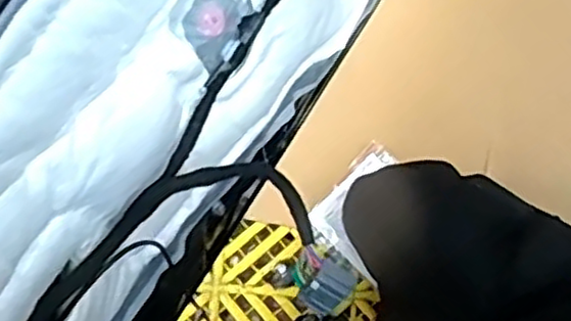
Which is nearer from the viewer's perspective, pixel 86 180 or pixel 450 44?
pixel 86 180

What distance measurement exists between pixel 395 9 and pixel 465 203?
1.283 feet

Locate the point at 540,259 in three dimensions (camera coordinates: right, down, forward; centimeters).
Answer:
(25.6, 9.8, 67.6)

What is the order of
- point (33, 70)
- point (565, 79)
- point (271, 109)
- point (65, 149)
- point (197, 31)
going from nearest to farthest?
point (33, 70) → point (65, 149) → point (197, 31) → point (271, 109) → point (565, 79)

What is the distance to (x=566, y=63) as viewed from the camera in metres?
1.052

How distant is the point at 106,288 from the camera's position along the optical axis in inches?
17.70

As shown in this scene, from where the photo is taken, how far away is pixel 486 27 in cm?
107.1

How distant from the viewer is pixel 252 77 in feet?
1.614

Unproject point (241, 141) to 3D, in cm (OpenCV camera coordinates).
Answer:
(-3.1, -1.4, 53.6)

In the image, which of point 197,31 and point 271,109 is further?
point 271,109

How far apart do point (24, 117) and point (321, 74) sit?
1.259ft

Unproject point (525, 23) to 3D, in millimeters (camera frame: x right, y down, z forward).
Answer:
(375, -215, 1066)

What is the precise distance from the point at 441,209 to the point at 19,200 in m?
0.575

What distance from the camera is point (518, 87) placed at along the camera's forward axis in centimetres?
107.3

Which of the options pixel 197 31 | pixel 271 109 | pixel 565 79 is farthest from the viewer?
pixel 565 79

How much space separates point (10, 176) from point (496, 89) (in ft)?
2.926

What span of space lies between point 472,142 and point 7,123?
2.919 ft

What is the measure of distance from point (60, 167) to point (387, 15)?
0.795 metres

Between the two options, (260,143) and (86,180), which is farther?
(260,143)

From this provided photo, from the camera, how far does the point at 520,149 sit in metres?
1.076

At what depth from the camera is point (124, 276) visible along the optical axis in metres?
0.473

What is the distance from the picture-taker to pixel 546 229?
2.260 feet

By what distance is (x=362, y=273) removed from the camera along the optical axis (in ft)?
3.300
